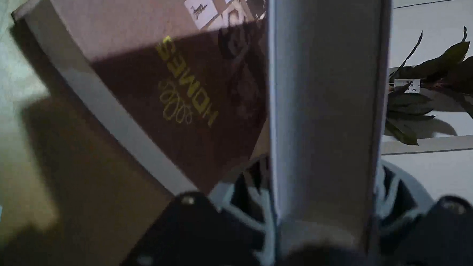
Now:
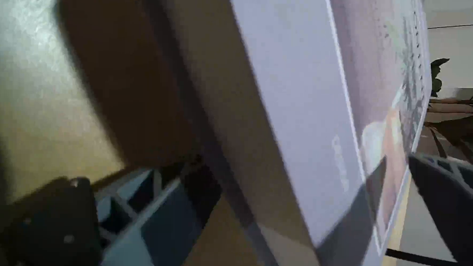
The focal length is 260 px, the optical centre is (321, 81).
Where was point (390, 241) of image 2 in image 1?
hidden
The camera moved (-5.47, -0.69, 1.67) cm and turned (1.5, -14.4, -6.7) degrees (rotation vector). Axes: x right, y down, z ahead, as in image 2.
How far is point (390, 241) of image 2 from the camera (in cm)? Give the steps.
Same point in image 1: hidden, so can't triangulate
Estimated depth ≈ 39.4 cm
